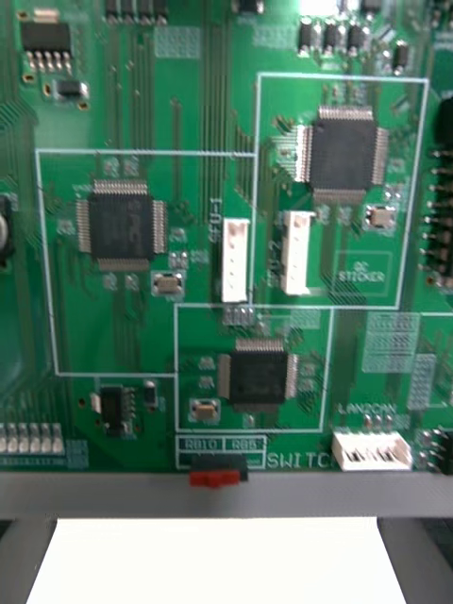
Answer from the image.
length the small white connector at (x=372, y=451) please approx. 1.3 cm
